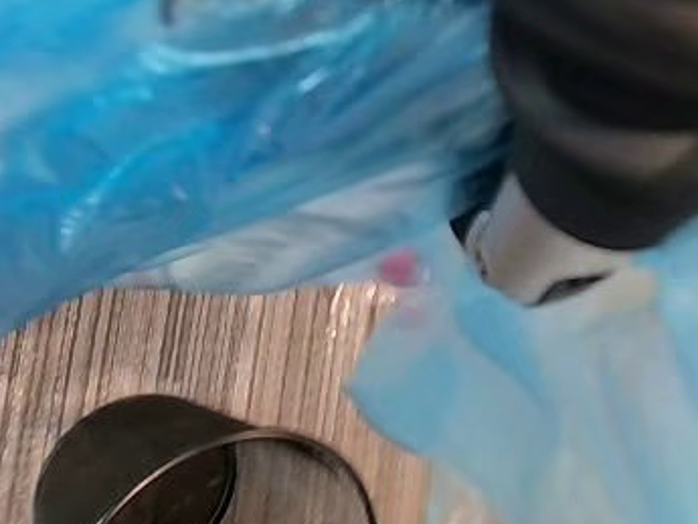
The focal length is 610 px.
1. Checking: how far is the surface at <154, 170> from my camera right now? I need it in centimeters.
7.6
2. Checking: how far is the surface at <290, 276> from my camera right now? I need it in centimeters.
11.2
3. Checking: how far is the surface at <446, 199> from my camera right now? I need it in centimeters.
9.4
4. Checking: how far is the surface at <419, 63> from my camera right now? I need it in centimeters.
7.1
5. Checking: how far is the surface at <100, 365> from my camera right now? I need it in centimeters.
61.9
